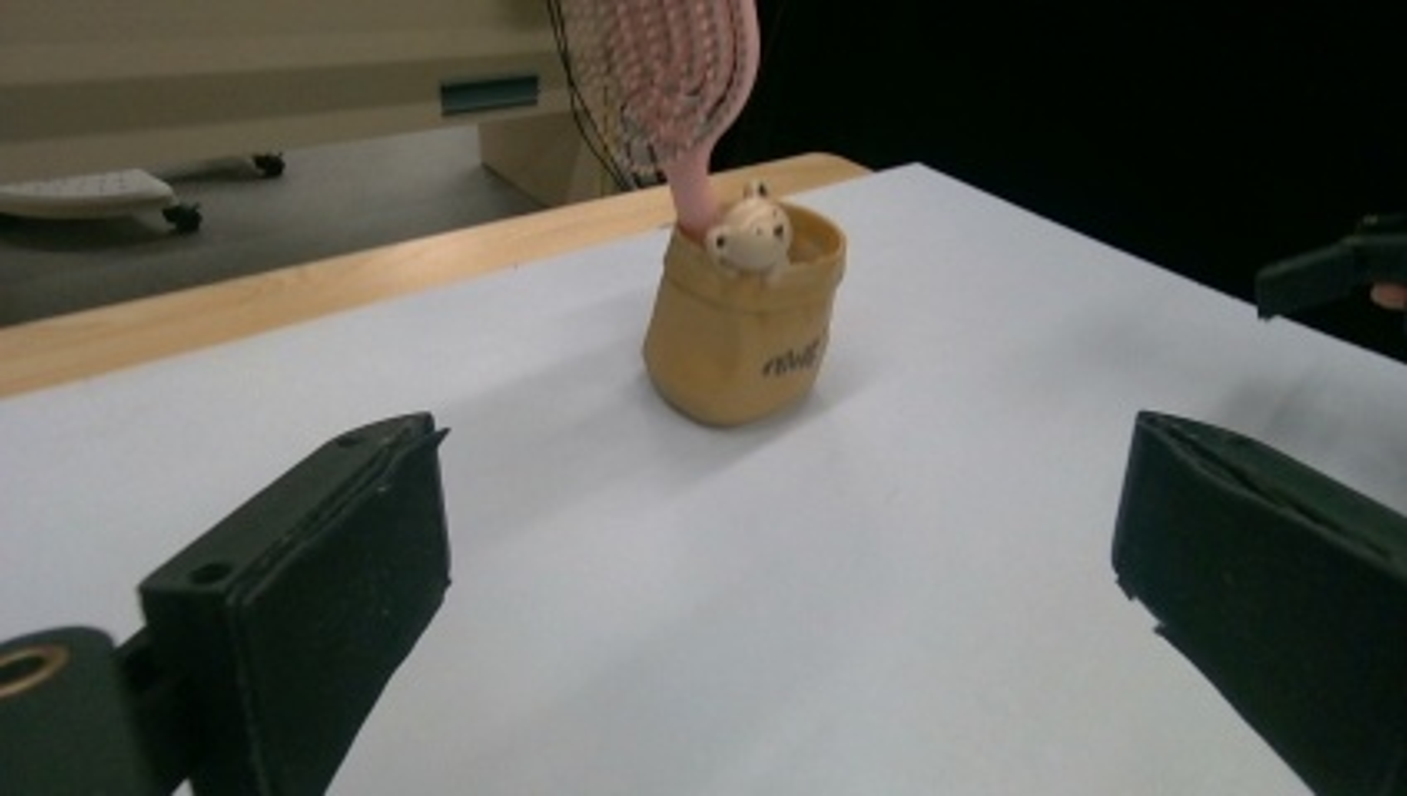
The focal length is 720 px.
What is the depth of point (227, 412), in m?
0.294
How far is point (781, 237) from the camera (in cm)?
26.5
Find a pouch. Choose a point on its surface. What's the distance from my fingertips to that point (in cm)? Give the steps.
Where the fingertips would meet: at (765, 446), depth ~ 11.4 cm
Pouch: at (741, 343), depth ~ 29.4 cm
Forward = object depth - fingertip depth = 29.4 - 11.4 = 18.0 cm
Right of the fingertips ~ 0.6 cm
Down from the fingertips ~ -3.0 cm
Total distance = sqrt(forward**2 + right**2 + down**2) = sqrt(18.0**2 + 0.6**2 + (-3.0)**2) = 18.3 cm
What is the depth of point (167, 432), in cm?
28.1
